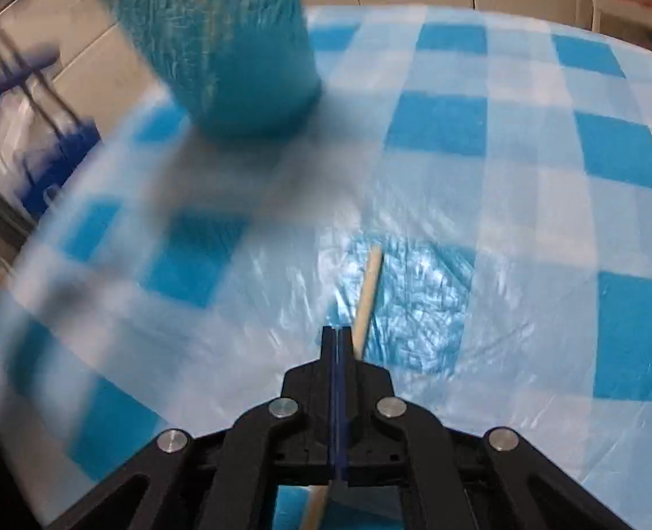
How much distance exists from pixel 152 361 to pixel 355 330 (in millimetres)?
113

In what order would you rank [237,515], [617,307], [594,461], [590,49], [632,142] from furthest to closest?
[590,49] > [632,142] > [617,307] > [594,461] > [237,515]

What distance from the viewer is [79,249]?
23.9cm

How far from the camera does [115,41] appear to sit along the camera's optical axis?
3.167 ft

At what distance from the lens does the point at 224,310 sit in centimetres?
17.7

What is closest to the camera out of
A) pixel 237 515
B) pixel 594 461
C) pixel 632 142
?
pixel 237 515

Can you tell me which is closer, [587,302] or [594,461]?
[594,461]

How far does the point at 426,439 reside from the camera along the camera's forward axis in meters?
0.069

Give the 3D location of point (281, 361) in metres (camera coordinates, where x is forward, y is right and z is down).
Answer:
(0.155, -0.020, 0.044)

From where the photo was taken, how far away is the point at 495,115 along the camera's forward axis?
192mm

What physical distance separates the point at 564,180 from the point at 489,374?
0.115 meters

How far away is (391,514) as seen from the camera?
10.9cm

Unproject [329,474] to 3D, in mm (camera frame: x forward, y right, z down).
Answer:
(70, 0, 48)

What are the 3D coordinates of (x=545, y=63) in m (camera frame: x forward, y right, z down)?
(0.204, 0.173, -0.158)

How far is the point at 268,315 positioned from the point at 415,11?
33.1 centimetres

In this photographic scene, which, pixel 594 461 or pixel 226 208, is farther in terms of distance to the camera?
pixel 226 208

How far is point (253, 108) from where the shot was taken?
0.211 meters

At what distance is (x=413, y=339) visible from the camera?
14.4 centimetres

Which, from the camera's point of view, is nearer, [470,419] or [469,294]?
[470,419]

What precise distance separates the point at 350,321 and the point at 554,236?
4.22 inches

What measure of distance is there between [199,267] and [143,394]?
0.263 ft

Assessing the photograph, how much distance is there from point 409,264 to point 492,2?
110.2cm

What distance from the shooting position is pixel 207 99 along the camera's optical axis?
0.654 feet
